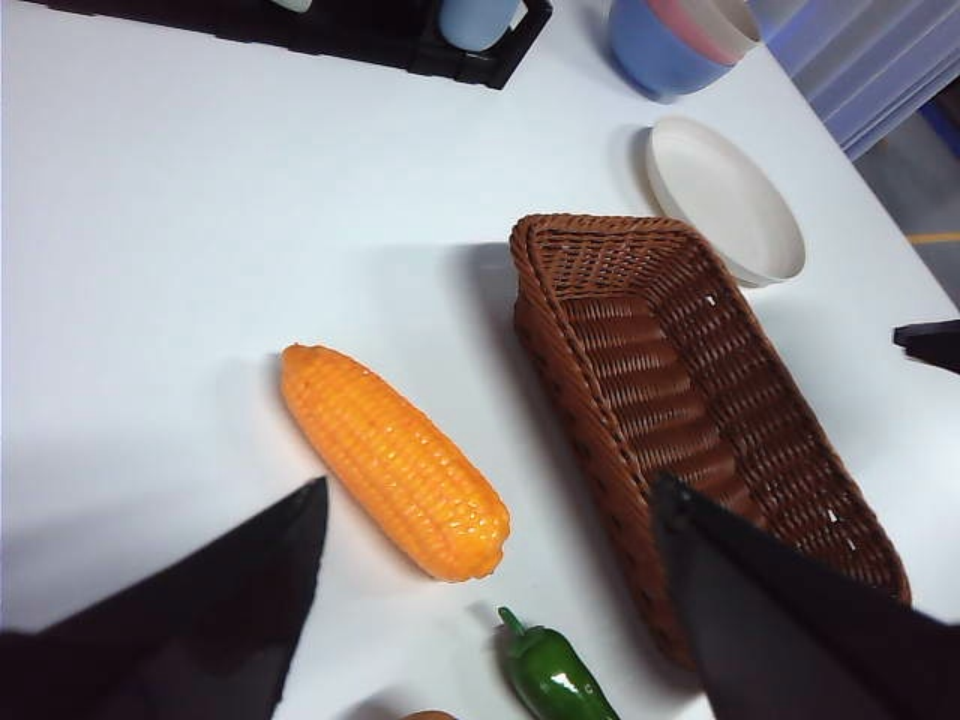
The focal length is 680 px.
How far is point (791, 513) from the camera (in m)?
0.435
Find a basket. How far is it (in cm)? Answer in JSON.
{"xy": [600, 435], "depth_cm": 34.5}
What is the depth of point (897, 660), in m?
0.065
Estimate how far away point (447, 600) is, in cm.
32.7
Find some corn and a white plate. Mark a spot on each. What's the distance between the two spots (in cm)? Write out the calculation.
Corn: at (393, 461), depth ~ 29.6 cm
White plate: at (728, 200), depth ~ 70.6 cm
Offset in the image plane ~ 35.6 cm
Depth offset = 70.6 - 29.6 = 41.0 cm
Straight-line distance = sqrt(offset in the image plane**2 + depth offset**2) = sqrt(35.6**2 + 41.0**2) = 54.3 cm
